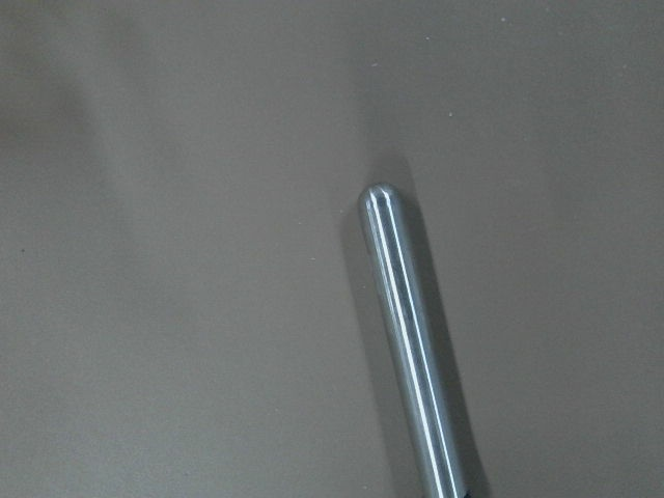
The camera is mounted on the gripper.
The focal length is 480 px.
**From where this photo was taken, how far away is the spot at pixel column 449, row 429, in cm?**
26.1 cm.

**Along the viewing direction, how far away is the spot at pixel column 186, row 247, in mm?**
263 mm.

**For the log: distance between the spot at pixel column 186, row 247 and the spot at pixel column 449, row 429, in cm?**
17.3 cm.

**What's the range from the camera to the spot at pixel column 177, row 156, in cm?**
25.9 cm.

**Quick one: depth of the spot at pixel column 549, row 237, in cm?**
27.3 cm.

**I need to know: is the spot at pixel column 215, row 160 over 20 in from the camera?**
Nope.

